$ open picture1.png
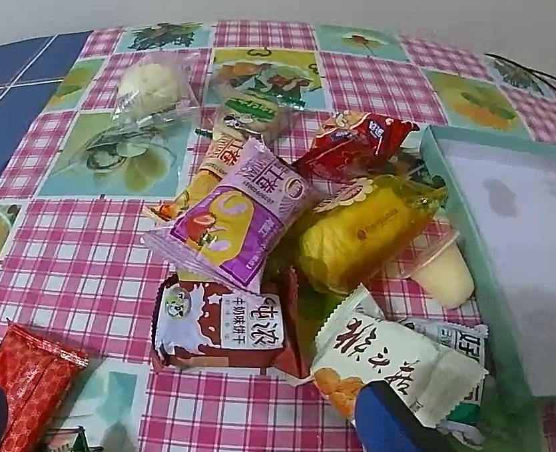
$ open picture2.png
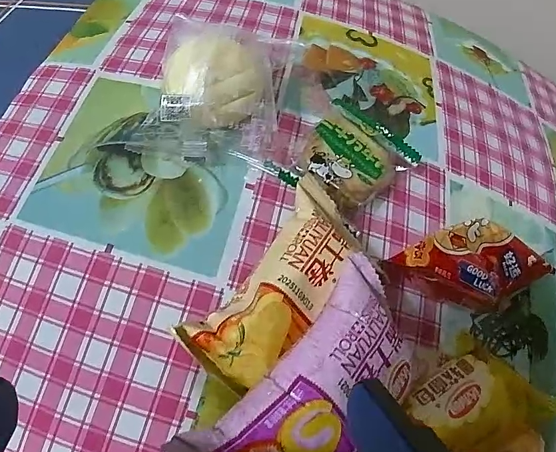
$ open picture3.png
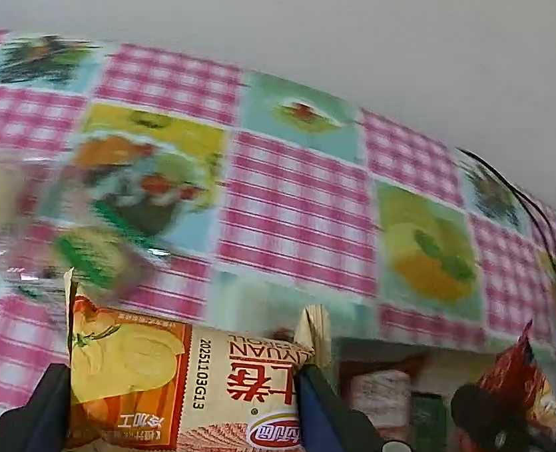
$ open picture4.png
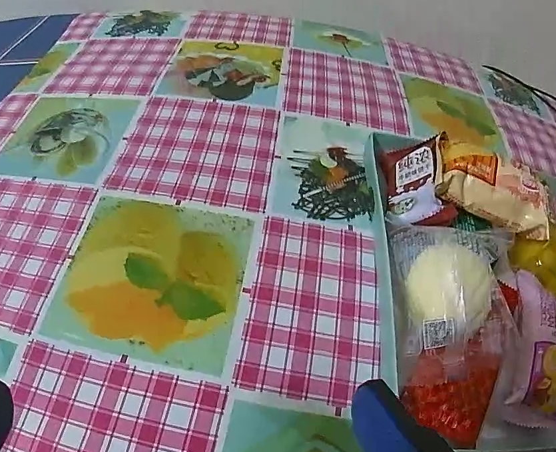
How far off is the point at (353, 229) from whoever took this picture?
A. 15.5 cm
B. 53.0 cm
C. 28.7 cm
C
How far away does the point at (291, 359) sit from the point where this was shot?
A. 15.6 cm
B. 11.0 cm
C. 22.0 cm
C
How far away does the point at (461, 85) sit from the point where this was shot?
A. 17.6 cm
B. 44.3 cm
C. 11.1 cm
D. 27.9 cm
B
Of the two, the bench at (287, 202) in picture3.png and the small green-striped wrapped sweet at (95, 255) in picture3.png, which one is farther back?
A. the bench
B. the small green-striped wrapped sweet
A
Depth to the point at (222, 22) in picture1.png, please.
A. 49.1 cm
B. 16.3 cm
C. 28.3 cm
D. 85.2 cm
A
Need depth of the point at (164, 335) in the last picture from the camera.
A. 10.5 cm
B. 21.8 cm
B
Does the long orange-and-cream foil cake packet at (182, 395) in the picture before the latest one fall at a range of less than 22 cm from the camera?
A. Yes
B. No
A
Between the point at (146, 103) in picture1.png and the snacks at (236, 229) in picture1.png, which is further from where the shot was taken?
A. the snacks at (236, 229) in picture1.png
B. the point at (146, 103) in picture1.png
B
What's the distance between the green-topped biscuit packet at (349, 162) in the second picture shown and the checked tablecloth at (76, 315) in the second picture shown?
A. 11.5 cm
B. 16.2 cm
B
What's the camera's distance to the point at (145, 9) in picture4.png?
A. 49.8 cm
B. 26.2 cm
A
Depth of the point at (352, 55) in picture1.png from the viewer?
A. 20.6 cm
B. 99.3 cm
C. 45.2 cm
C
